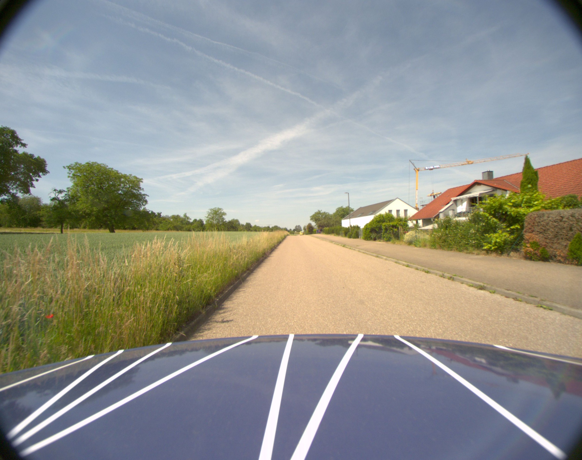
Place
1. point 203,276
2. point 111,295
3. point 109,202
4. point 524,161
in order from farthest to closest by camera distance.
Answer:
1. point 109,202
2. point 524,161
3. point 203,276
4. point 111,295

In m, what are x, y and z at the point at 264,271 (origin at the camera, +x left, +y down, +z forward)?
(1.17, 1.65, 8.61)

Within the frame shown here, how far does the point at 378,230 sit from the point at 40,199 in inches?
4610

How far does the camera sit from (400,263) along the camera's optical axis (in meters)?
8.70

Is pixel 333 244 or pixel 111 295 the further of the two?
pixel 333 244

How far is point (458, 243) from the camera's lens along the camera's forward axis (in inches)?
388

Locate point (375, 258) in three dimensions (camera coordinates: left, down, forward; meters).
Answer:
(-4.44, 1.41, 10.91)

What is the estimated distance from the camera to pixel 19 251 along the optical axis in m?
7.70

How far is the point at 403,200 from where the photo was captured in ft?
120

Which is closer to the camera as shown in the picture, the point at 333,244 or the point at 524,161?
the point at 524,161

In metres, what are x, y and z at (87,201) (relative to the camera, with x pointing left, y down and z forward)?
(39.66, -5.95, 39.58)

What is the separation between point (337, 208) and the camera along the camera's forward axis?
7008 centimetres

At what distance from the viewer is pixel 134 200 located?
45.6 metres

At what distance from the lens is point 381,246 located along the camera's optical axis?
1587 cm

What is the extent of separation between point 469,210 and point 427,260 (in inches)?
684

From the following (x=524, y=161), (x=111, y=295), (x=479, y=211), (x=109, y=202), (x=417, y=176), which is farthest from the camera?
(x=417, y=176)

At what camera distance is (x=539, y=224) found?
6692 mm

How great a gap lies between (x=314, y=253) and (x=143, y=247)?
10188mm

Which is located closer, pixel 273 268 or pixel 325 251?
pixel 273 268

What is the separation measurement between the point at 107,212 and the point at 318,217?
170ft

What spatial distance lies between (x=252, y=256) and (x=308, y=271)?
2508mm

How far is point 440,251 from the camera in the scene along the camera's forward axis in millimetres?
10907

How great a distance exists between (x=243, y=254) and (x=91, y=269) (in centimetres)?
423
